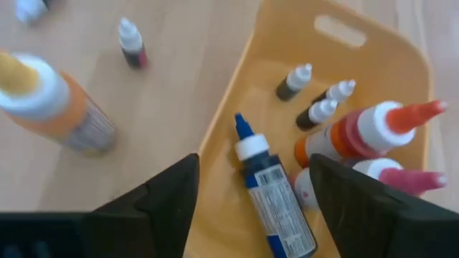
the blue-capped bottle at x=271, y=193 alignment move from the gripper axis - Right 2 centimeters / down 5 centimeters
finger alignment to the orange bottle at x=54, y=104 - Left 10 centimeters / up 3 centimeters
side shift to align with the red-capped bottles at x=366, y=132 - Right 7 centimeters
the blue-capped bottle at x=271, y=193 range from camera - 17 centimeters
